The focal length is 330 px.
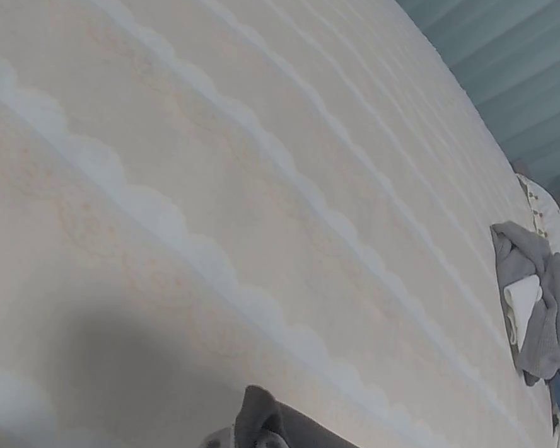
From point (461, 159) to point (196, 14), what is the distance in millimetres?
458

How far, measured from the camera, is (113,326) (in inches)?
3.49

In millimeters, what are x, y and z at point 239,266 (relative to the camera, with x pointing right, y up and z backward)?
(-16, -17, -130)

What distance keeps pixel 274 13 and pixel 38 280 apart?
0.875ft

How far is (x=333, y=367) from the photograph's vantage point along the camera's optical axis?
143 mm

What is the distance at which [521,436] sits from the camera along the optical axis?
0.314 metres

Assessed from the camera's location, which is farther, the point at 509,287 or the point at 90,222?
the point at 509,287

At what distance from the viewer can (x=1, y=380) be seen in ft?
0.202

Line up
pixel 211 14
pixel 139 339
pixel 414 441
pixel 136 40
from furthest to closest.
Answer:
pixel 211 14
pixel 414 441
pixel 136 40
pixel 139 339

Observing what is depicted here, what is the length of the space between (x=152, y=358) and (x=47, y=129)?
0.291 ft

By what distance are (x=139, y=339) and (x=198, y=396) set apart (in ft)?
0.092

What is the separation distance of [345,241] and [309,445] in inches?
4.30

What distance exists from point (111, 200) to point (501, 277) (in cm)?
46.7

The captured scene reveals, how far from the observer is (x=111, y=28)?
13.5 cm

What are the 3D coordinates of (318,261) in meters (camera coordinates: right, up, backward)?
(0.019, -0.019, -0.163)

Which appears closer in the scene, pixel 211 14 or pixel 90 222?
pixel 90 222

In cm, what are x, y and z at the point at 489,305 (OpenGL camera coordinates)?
(24.4, -8.6, -33.8)

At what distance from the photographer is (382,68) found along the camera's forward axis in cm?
38.8

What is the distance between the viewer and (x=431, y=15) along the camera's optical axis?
1111mm

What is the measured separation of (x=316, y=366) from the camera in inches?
5.36

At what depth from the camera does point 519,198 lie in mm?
943

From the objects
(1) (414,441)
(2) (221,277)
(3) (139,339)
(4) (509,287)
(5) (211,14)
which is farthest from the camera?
(4) (509,287)

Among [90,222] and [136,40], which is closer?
[90,222]
